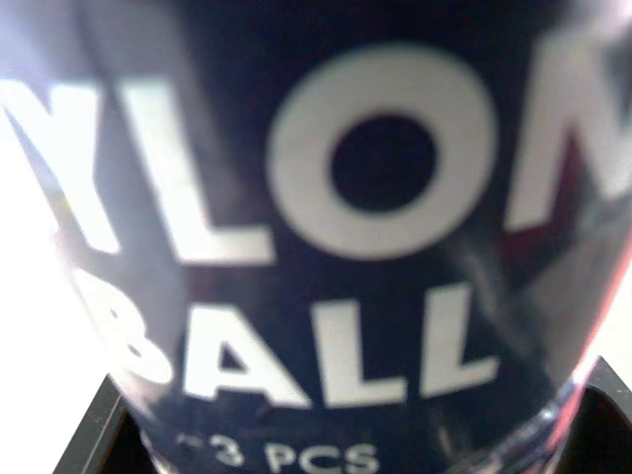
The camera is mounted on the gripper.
(1) What distance is there between the point at (x=583, y=410) and the point at (x=246, y=67)? Use cm. A rough figure will do.
Solution: 7 centimetres
(2) What distance is there between the point at (x=124, y=455) and the point at (x=530, y=162)? Use cm. A rough figure will do.
Solution: 7 centimetres
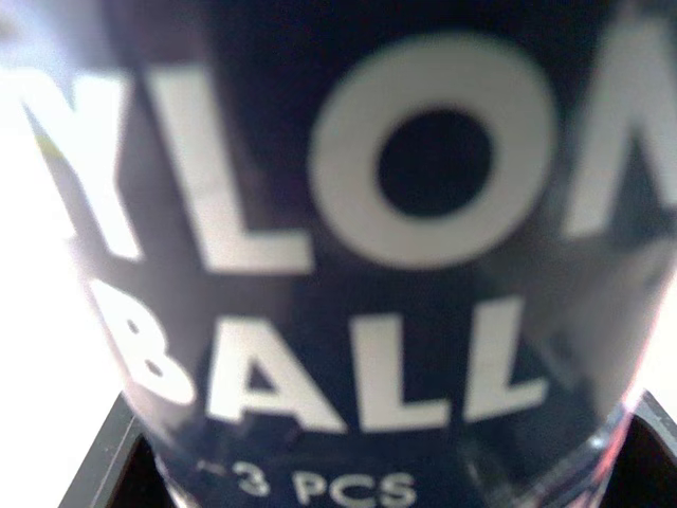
(3) What distance is there between the point at (x=514, y=463) and the point at (x=244, y=129)? Use cm. A rough figure will do.
Solution: 5 centimetres
(4) What distance is there between the point at (x=333, y=378) and the point at (x=557, y=96)? Use cm. A rough figure will do.
Solution: 3 centimetres
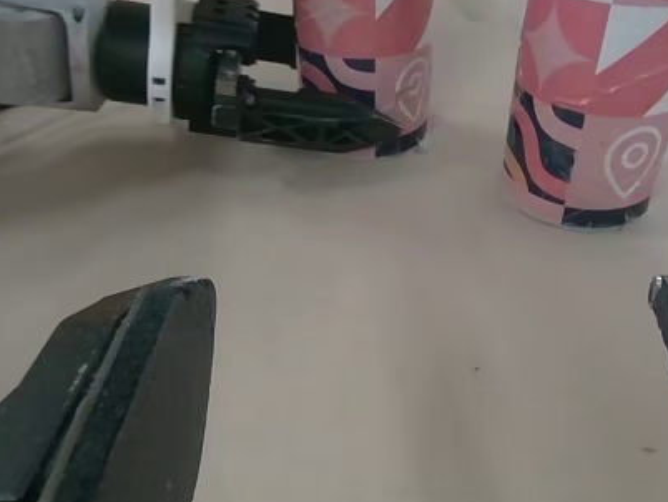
(5) What distance is there between the point at (x=152, y=235) and the point at (x=515, y=344)? Use cm. A rough figure will do.
Solution: 15 centimetres
(6) What distance is there between the point at (x=549, y=441) and the point at (x=245, y=270)? Use cm. A rough figure will do.
Solution: 12 centimetres
